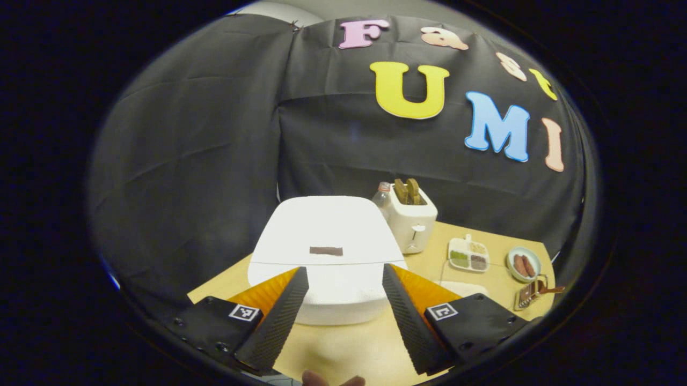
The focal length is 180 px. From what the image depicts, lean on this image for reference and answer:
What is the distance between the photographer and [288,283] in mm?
110

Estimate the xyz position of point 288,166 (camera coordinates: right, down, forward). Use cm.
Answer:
(-33.2, -20.3, 97.8)

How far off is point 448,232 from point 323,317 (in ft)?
2.01

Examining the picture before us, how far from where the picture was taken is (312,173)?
933mm

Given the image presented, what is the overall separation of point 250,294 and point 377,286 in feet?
0.62

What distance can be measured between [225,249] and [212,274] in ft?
0.62

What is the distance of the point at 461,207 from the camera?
69.5cm

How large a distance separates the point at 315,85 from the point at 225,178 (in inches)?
27.43

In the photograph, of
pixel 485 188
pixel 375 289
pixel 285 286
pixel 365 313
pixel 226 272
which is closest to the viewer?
pixel 285 286

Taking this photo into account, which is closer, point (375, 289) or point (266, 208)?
point (375, 289)

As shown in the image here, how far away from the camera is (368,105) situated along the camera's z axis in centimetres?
66.9

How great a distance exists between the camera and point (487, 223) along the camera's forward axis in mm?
652

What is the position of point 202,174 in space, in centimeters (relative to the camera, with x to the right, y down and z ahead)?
(-61.5, -11.0, 55.1)

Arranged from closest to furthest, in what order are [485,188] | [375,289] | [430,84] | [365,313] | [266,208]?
[375,289] < [365,313] < [430,84] < [485,188] < [266,208]

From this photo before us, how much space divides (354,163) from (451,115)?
1.748 ft

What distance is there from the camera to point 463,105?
50.5 cm

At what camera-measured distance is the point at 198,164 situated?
52.6 centimetres

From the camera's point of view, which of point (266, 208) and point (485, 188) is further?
point (266, 208)

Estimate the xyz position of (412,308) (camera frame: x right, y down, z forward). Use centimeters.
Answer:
(3.9, 7.3, 7.3)

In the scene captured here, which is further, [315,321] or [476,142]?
[476,142]

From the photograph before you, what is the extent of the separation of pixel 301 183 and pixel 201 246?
694 mm

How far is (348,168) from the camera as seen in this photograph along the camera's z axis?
2.751ft

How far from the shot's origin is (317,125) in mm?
800
